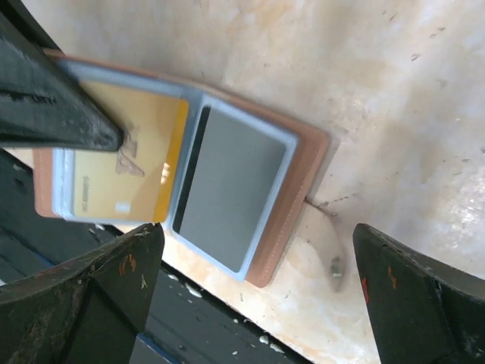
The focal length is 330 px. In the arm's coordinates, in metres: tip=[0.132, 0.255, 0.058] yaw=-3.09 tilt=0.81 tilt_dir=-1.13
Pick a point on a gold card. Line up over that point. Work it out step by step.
Gold card: at (123, 178)
Going straight down, the gripper lands at: (281, 212)
Error right in the picture ≈ -0.086 m
Error up in the picture ≈ 0.017 m
Picture right, in the arm's axes = (cos(yaw), sin(yaw)) = (cos(-3.09), sin(-3.09)) = (-0.999, -0.052)
Picture up, in the arm's axes = (-sin(yaw), cos(yaw)) = (0.052, -0.999)
Move = error right · picture right + error up · picture up = -0.086 · (-0.999, -0.052) + 0.017 · (0.052, -0.999) = (0.087, -0.013) m
Goal = tip + move = (0.132, 0.255) + (0.087, -0.013) = (0.219, 0.242) m
Distance to move = √(0.087² + (-0.013)²) = 0.088 m
Lined up before moving (within 0.02 m)? 0.088 ≥ 0.02, so no
